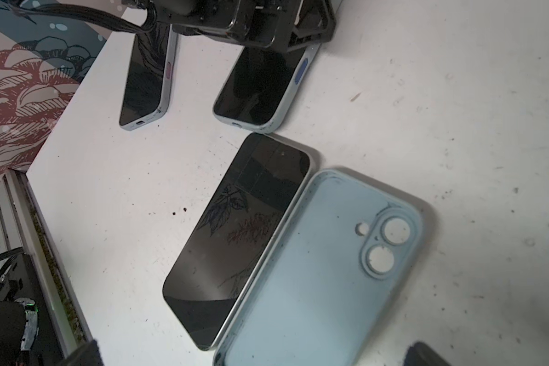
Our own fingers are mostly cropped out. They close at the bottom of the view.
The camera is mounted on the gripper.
Question: how far left or right do the fingers have to go to be in line with the black phone seen at column 219, row 259
Give it in m.
Answer: Left by 0.023 m.

Question: How big is the gap between the gripper tips and the blue case seen at column 317, row 299? Give it in m.
Answer: 0.103 m.

Question: Compute the distance along the gripper's forward axis from the finger tips to the black phone seen at column 219, row 259. Give it in m.
Answer: 0.121 m.

